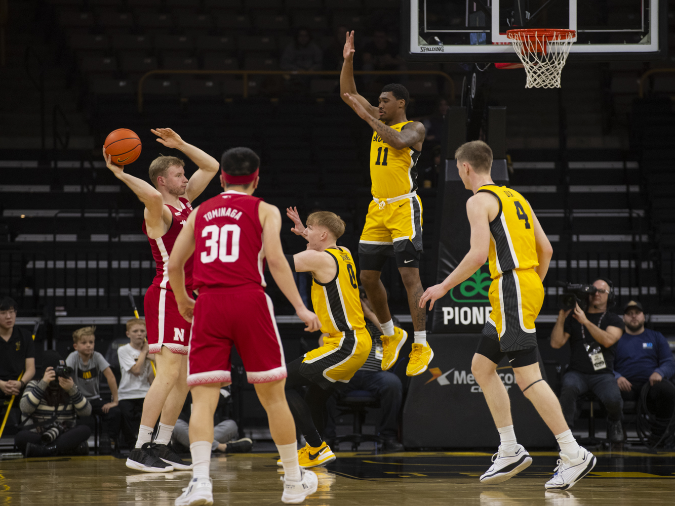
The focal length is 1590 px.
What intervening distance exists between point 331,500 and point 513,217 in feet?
9.15

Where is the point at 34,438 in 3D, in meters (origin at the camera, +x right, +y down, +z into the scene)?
(-3.28, 2.01, 17.21)

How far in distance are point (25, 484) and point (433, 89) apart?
20.3 m

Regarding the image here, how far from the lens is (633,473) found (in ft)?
44.3

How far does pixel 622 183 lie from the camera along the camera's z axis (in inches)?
1135

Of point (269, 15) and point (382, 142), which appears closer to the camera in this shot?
point (382, 142)

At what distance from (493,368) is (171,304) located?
104 inches

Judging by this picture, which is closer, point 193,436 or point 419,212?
point 193,436

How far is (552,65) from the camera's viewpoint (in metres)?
14.9

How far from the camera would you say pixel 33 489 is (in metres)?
11.4

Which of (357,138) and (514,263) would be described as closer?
(514,263)

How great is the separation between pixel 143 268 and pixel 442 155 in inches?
310

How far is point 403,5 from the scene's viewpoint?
15.2m

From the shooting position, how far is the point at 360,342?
13.3m

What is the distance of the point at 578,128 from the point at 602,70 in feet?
4.09

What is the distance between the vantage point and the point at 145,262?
83.4 ft

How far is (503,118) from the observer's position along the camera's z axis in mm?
17934

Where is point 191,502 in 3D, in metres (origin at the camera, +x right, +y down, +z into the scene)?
(-0.82, 1.40, 8.92)

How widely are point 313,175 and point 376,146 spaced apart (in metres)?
13.0

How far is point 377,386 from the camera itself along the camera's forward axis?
1853cm

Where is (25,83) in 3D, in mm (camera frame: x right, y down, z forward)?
(-6378, -3468, 32481)

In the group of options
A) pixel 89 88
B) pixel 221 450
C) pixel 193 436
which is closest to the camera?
pixel 193 436

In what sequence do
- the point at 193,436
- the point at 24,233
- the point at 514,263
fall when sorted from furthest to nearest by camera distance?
the point at 24,233
the point at 514,263
the point at 193,436
